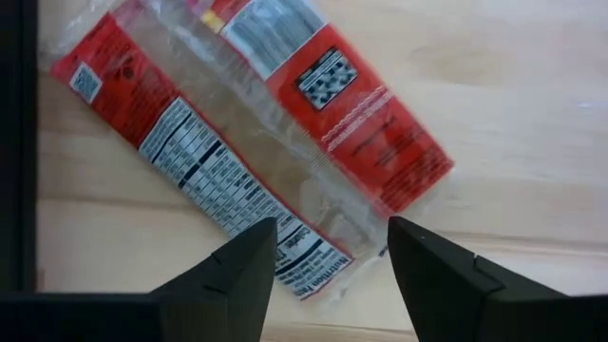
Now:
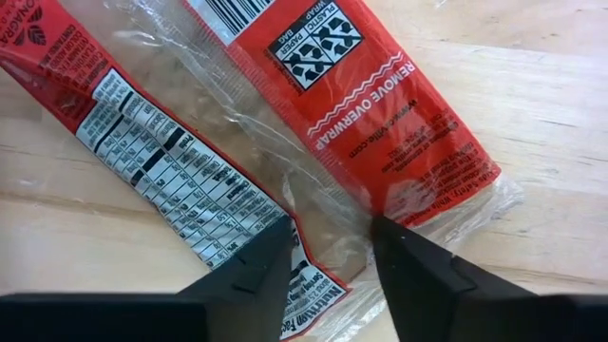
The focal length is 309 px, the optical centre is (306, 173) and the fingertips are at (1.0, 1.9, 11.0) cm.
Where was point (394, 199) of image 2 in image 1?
[384, 188]
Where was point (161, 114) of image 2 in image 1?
[205, 132]
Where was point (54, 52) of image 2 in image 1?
[138, 86]
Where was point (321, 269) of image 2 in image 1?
[332, 243]
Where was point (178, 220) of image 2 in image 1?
[214, 215]
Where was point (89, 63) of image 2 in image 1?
[161, 93]
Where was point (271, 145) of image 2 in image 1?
[295, 148]
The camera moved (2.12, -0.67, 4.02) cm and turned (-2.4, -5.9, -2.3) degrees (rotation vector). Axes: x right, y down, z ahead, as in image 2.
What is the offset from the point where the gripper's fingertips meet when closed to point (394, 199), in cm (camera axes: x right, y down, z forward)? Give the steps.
In image 1: (384, 188)
Lens distortion: small
Corrected for the turn = (384, 188) rotated by (2.4, 5.9, 2.3) degrees = (418, 179)
Shift in x = 418 − 394 = 24 px
Pixels from centre = 418 − 306 = 112 px
Depth = (focal length × move right − pixels from centre × move ahead) ÷ shift = (309 × 2.12 − 112 × 4.02) ÷ 24 = (655.08 − 450.24) ÷ 24 = 204.84 ÷ 24 = 8.5 cm
Right of the camera = (x − centre x) × depth ÷ focal length = (394 − 306) × 8.5 ÷ 309 = 2.4 cm
Down from the camera = (y − centre y) × depth ÷ focal length = (199 − 173) × 8.5 ÷ 309 = 0.7 cm
Offset = (right, down, depth) − fingertips = (2.4, 0.7, 8.5) − (1.0, 1.9, 11.0) = (1.4, -1.2, -2.5) cm
Between the fingers? no
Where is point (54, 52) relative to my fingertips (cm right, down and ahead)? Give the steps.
In image 1: (138, 86)
Lens distortion: small
Corrected for the turn = (138, 86) rotated by (2.4, 5.9, 2.3) degrees = (179, 71)
Shift in x = 179 − 54 = 125 px
Pixels from centre = 179 − 306 = -127 px
Depth = (focal length × move right − pixels from centre × move ahead) ÷ shift = (309 × 2.12 − (-127) × 4.02) ÷ 125 = (655.08 − (-510.54)) ÷ 125 = 1165.62 ÷ 125 = 9.3 cm
Right of the camera = (x − centre x) × depth ÷ focal length = (54 − 306) × 9.3 ÷ 309 = -7.6 cm
Down from the camera = (y − centre y) × depth ÷ focal length = (52 − 173) × 9.3 ÷ 309 = -3.6 cm
Offset = (right, down, depth) − fingertips = (-7.6, -3.6, 9.3) − (1.0, 1.9, 11.0) = (-8.6, -5.5, -1.7) cm
Between the fingers? no
